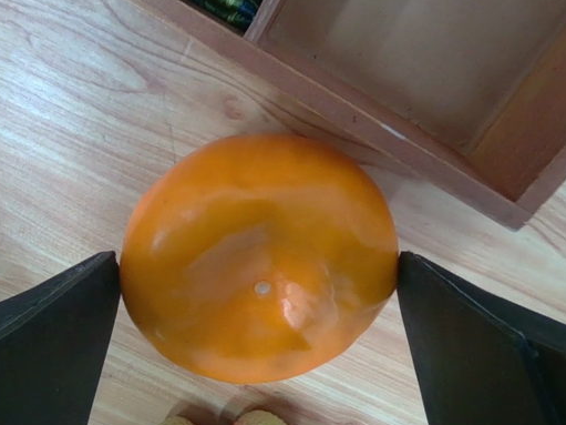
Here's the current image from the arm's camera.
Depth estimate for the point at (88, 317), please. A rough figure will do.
~12 centimetres

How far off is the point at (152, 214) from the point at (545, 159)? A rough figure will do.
~11 centimetres

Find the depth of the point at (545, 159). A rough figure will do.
~13 centimetres

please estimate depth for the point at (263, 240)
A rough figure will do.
~12 centimetres

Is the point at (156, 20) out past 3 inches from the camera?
Yes

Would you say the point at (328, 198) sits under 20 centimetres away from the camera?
Yes

